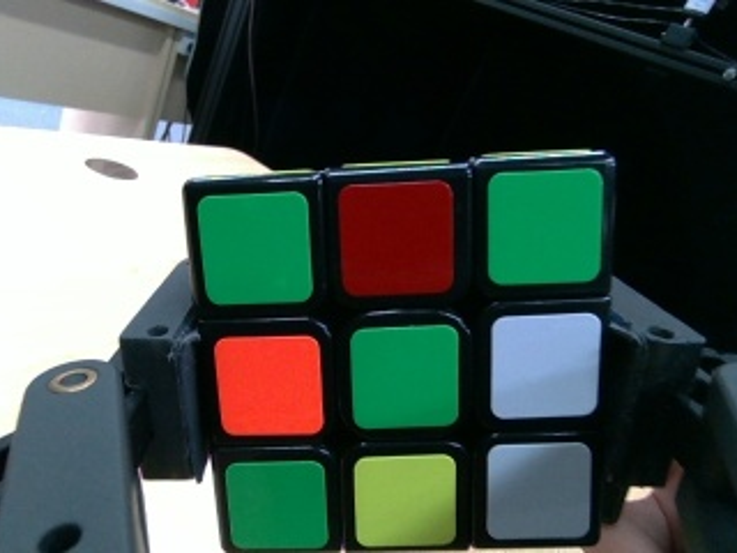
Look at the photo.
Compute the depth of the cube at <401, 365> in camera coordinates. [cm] about 7.5 centimetres
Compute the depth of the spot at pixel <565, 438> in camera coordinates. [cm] about 7.8 centimetres
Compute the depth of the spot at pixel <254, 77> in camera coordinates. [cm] about 144.0 centimetres
